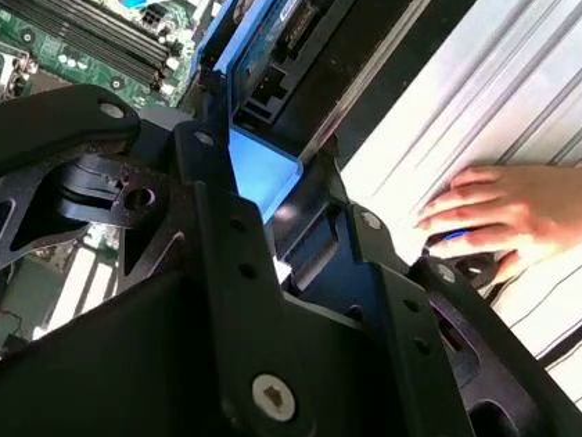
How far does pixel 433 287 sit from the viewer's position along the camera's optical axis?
12.0cm

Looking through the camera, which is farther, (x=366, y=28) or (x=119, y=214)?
(x=366, y=28)

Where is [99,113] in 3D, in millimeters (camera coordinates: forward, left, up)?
(100, 37, 20)

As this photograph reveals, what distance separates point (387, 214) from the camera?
52.4cm

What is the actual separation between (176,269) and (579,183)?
1.568ft

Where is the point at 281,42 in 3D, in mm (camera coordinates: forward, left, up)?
(137, 2, 45)

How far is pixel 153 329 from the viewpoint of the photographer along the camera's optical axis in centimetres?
7.3

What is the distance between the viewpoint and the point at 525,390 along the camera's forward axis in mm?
102

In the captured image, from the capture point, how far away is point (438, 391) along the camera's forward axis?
8.4cm

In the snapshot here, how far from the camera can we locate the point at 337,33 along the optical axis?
0.446ft

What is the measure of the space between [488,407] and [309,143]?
74mm

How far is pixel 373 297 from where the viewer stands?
100mm

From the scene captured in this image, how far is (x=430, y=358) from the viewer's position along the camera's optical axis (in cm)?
8.9

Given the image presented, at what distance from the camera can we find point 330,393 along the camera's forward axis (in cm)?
8.0

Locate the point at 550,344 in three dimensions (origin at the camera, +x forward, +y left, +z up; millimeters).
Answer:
(605, -263, -127)

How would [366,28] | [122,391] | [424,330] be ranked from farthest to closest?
1. [366,28]
2. [424,330]
3. [122,391]

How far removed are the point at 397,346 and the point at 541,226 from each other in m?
0.421

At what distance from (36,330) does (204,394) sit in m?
0.393

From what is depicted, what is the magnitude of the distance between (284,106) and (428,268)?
0.055m

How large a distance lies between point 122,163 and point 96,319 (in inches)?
1.63

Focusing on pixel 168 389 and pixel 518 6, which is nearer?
pixel 168 389

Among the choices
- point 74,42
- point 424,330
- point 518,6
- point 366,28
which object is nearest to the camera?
point 424,330

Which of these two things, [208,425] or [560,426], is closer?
[208,425]
